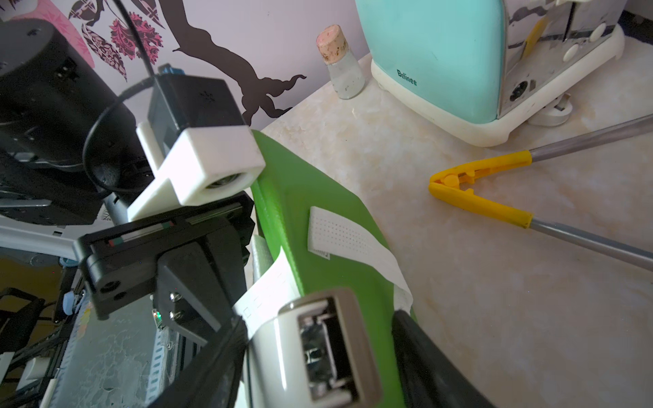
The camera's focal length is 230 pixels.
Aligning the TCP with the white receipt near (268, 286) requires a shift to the left.
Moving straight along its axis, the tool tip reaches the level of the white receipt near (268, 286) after 7 millimeters.
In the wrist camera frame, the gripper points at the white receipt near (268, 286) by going up.
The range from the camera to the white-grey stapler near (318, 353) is 61 millimeters.
